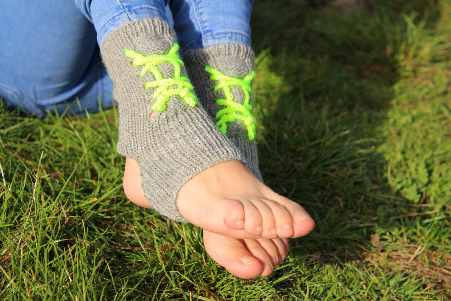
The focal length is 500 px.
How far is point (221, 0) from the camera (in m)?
0.584
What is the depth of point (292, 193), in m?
0.663
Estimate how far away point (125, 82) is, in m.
0.525
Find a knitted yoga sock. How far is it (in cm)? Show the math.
Pixel: (170, 107)
Edge pixels: (130, 22), (185, 220)
Span in the image = sqrt((185 - 130)^2 + (220 - 22)^2) = 205 px
Physical span: about 21.0 cm
Distance = focal length * physical span / span in the image = 500 * 21.0 / 205 = 51.2 cm
